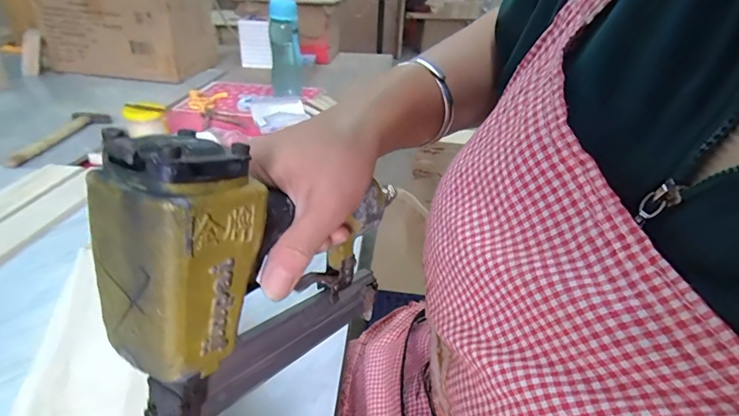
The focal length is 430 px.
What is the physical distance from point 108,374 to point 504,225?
0.913 feet

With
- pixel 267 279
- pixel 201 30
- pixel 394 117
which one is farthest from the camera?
pixel 201 30

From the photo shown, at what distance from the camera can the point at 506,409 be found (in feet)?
0.523

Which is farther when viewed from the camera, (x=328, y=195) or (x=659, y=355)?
(x=328, y=195)

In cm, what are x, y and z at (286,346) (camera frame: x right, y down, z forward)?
(-5.6, 9.2, 28.2)

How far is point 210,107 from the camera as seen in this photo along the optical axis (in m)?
1.055

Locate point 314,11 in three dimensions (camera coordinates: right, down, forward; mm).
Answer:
(-188, -656, 1458)

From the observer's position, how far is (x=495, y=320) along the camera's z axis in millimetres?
177

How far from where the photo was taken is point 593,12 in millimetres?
184

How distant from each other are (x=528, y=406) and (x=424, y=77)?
0.220 metres

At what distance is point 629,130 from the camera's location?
15.6cm

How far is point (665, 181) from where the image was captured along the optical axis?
143mm

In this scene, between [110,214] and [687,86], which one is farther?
[110,214]

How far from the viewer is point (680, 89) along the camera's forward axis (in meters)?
0.145

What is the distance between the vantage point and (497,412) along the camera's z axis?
163mm

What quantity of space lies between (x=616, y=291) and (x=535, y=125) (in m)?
0.088

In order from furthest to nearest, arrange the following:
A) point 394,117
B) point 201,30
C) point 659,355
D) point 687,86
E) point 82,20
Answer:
point 201,30
point 82,20
point 394,117
point 687,86
point 659,355

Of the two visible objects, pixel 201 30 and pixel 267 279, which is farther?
pixel 201 30

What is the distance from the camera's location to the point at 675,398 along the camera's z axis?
4.74 inches

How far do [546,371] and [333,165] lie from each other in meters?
0.148

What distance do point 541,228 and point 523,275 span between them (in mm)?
21

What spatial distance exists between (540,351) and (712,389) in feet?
0.170

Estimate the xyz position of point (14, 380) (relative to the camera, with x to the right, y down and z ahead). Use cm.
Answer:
(-30.2, 14.7, 34.9)
